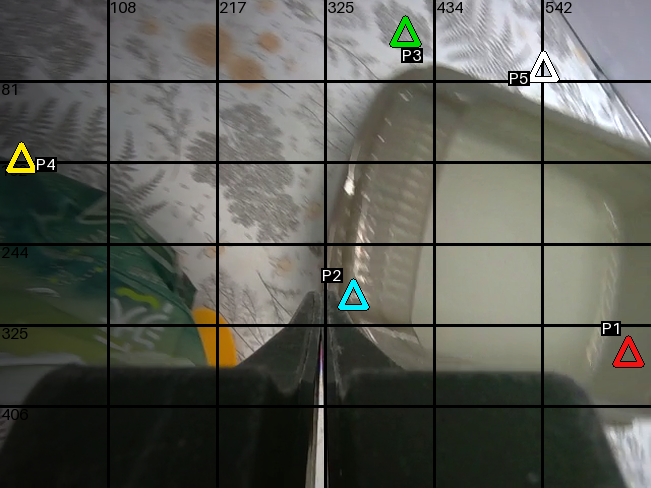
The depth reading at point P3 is 16.3 inches.
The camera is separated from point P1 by 16.0 inches.
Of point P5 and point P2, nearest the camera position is point P2.
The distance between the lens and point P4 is 12.6 inches.
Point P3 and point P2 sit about 11.5 inches from each other.
